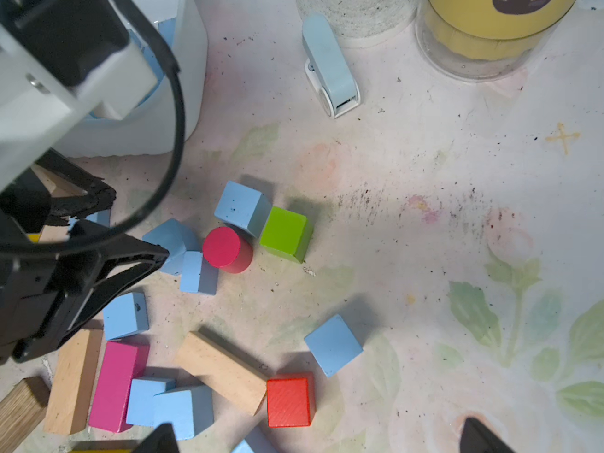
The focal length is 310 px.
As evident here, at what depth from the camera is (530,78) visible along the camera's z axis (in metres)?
0.272

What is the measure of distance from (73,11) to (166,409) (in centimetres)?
21.3

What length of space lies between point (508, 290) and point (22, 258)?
28.8cm

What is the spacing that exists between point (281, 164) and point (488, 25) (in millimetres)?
178

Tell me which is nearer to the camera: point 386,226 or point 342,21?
point 386,226

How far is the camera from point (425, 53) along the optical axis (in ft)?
0.965

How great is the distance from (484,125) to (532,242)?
9.9cm

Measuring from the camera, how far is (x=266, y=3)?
33.8cm

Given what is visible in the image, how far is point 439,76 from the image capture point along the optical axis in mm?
286

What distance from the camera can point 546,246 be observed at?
23.3cm

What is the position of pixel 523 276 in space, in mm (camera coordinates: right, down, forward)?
(169, 36, 229)

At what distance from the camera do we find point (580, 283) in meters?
0.222

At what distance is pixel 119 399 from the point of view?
234 mm

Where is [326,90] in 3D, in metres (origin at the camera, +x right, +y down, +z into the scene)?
(0.021, -0.103, 0.266)

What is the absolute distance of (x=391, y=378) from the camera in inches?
8.78

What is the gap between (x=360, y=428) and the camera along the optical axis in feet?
0.711

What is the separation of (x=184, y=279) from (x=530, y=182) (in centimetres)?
28.2

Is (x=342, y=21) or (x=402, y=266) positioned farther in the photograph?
(x=342, y=21)

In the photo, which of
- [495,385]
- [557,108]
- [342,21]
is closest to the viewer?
[495,385]

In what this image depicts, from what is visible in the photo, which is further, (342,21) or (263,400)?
(342,21)

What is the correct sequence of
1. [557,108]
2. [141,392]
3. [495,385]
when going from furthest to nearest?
[557,108] > [141,392] > [495,385]

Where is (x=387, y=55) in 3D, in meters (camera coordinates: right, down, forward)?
(0.080, -0.146, 0.300)

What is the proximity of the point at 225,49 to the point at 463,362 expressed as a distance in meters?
0.342
